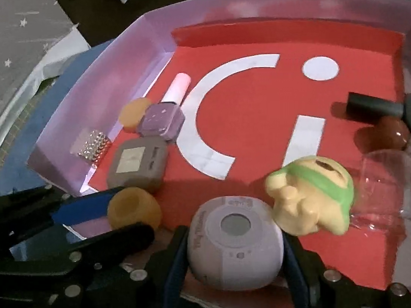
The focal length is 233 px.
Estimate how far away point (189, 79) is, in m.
0.214
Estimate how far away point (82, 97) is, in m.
0.191
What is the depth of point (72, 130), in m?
0.187
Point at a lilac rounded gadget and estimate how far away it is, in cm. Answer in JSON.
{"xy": [235, 243], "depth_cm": 9.4}
